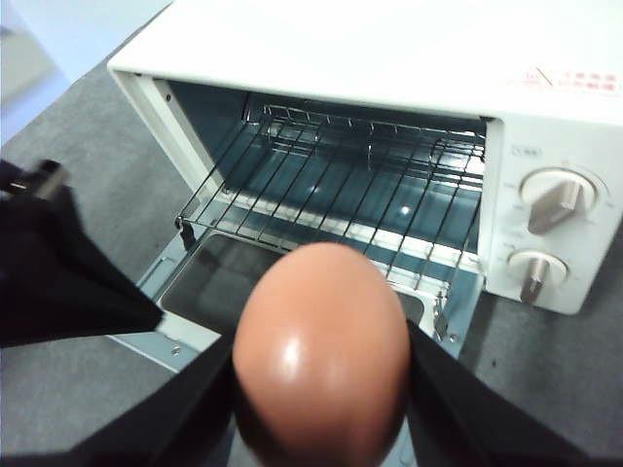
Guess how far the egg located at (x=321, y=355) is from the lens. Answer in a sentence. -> The estimated depth of the egg located at (x=321, y=355) from the camera is 85 mm.
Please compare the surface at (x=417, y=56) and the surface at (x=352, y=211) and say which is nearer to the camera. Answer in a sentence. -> The surface at (x=417, y=56) and the surface at (x=352, y=211) differ in depth, and the closer of them is the surface at (x=417, y=56).
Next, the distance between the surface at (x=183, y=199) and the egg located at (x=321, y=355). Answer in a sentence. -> Taking depth into account, the surface at (x=183, y=199) and the egg located at (x=321, y=355) are 483 mm apart.
